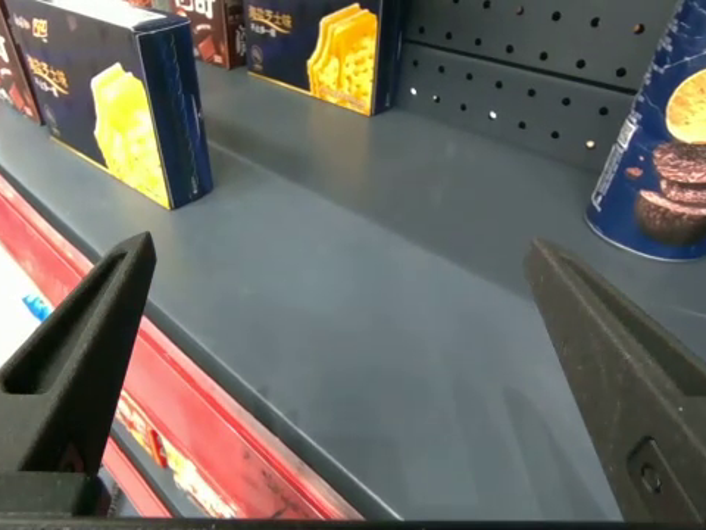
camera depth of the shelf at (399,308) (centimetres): 24.4
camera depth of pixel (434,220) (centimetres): 30.5
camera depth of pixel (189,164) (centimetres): 27.9
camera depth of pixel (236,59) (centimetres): 48.8
